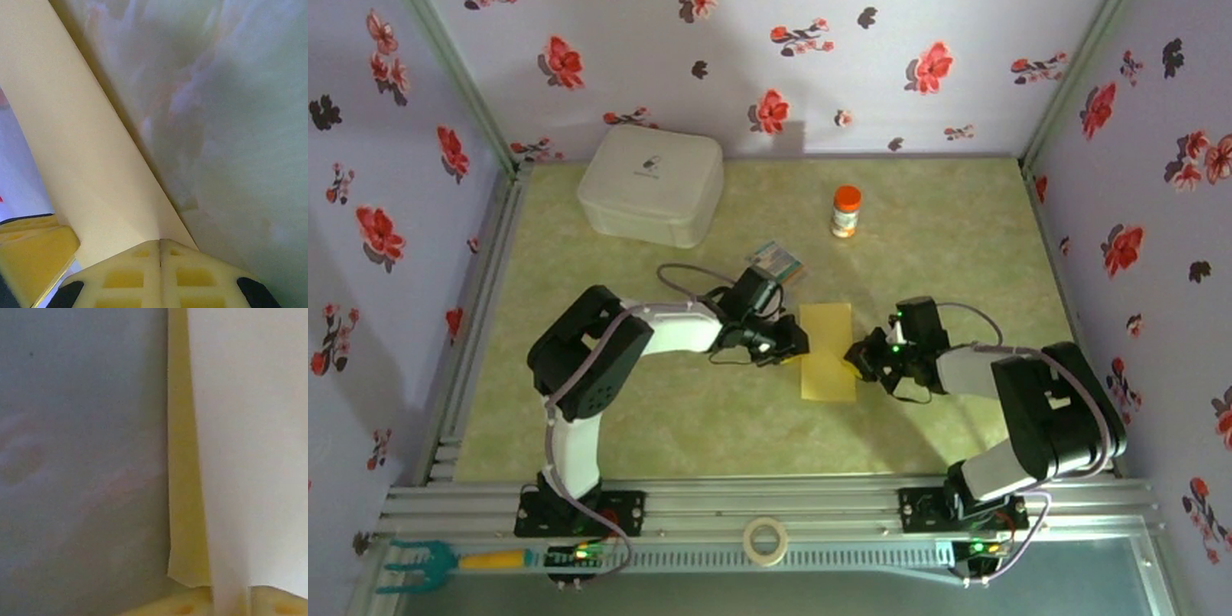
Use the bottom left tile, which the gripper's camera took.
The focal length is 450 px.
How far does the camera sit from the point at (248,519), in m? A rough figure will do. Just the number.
0.10
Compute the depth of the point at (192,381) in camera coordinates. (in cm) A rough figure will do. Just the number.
8
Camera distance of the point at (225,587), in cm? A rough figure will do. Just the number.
10
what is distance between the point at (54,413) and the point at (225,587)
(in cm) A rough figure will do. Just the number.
5
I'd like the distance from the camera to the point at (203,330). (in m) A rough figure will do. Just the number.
0.08
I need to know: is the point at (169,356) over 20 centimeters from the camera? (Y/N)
N
